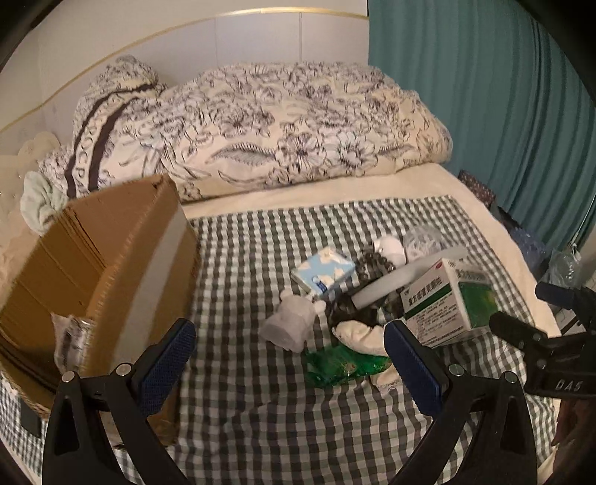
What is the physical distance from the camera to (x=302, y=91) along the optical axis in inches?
20.97

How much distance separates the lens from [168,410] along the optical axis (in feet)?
0.541

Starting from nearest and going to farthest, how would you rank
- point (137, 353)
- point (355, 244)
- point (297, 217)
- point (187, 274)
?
point (137, 353) → point (187, 274) → point (355, 244) → point (297, 217)

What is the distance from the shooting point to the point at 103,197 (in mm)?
238

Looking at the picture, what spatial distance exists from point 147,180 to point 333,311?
0.276 m

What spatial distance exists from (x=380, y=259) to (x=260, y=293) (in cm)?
16.5

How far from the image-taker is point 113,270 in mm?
133

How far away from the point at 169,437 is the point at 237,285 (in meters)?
0.213

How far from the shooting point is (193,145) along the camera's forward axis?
0.386 metres

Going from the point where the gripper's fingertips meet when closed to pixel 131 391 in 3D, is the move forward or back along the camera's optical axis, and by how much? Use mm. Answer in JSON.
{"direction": "back", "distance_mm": 77}

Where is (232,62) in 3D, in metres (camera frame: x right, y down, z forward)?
(-0.264, -0.911, 0.772)

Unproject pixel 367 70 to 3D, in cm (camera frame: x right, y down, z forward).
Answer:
(25.7, -61.2, 54.3)

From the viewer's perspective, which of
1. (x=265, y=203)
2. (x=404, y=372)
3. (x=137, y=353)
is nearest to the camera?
(x=404, y=372)

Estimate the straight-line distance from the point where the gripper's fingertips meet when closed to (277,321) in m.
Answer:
0.102

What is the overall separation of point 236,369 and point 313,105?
0.558m

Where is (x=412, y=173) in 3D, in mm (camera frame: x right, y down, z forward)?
(317, -213, 506)

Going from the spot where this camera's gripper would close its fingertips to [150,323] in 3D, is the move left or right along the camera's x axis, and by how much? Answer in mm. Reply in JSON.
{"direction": "left", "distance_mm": 118}

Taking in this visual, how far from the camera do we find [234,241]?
367mm

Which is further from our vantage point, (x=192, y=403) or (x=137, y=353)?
(x=192, y=403)

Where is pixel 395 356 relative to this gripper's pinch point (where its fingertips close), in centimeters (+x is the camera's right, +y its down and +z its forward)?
(4.9, 1.1, -4.1)

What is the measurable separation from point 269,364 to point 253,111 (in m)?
0.464

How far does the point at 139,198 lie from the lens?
0.249m

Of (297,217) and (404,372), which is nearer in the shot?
(404,372)

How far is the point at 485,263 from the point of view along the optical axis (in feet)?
0.952

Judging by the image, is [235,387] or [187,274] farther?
[187,274]

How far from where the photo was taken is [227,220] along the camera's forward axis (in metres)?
0.400
